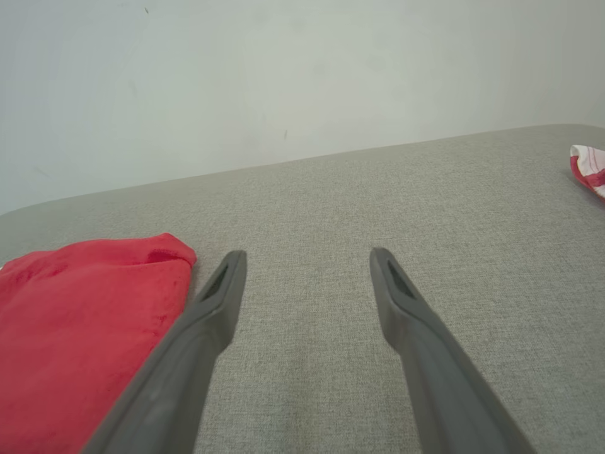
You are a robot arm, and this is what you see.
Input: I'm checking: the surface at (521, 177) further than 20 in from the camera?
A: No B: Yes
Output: A: No
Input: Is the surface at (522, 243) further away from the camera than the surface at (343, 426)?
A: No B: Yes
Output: B: Yes
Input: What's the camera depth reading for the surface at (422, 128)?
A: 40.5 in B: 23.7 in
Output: B: 23.7 in
